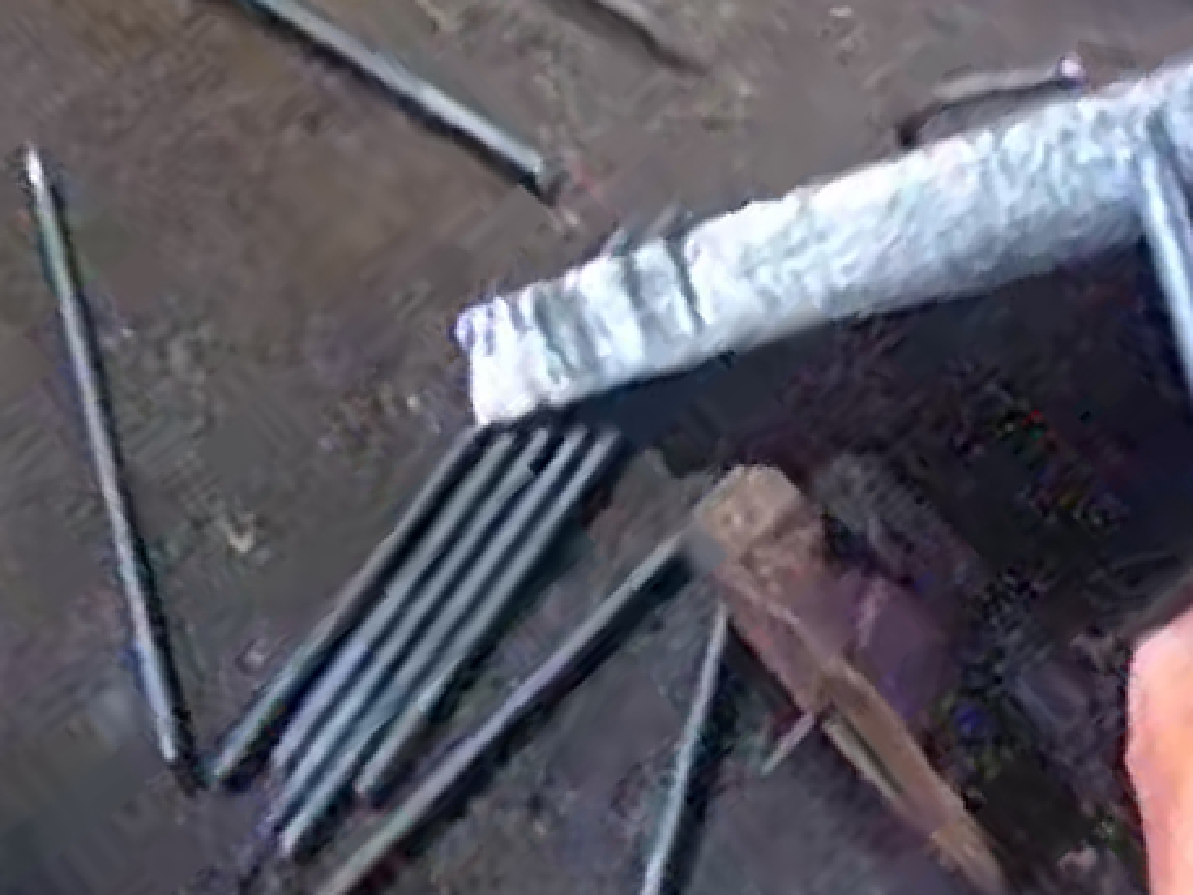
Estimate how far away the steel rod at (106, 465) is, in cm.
82.1
